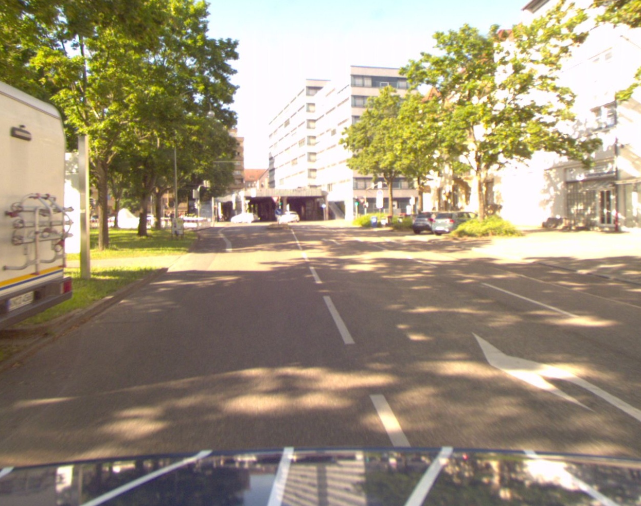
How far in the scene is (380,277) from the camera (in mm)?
11552

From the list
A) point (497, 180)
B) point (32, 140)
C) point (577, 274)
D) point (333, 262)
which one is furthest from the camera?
point (497, 180)

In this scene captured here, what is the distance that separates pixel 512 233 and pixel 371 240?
23.8ft

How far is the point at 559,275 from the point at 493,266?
78.3 inches

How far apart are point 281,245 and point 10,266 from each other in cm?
1778

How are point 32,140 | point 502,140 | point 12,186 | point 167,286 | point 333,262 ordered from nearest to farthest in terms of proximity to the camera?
1. point 12,186
2. point 32,140
3. point 167,286
4. point 333,262
5. point 502,140

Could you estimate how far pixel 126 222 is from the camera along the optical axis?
48989mm

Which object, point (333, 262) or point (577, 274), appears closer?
point (577, 274)

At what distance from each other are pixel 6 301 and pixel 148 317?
3.14 m

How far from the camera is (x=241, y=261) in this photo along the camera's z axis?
1590cm

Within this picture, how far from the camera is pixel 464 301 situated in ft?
28.8

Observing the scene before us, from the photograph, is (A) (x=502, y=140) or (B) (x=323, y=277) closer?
(B) (x=323, y=277)

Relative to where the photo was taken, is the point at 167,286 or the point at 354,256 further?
the point at 354,256

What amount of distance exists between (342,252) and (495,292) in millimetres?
8971

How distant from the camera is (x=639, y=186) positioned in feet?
78.7

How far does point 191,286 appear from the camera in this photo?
10.6 metres

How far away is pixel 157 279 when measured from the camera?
38.9 ft

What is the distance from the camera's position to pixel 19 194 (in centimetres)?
462

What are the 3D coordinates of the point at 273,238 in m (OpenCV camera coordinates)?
(-2.81, -0.86, 26.70)

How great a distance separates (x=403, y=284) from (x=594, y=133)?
22.3 meters

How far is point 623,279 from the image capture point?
11.8m

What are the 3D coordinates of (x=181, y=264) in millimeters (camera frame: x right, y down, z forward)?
(-4686, 335, 15444)

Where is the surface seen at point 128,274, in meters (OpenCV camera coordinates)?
(-5.08, 0.55, 12.09)
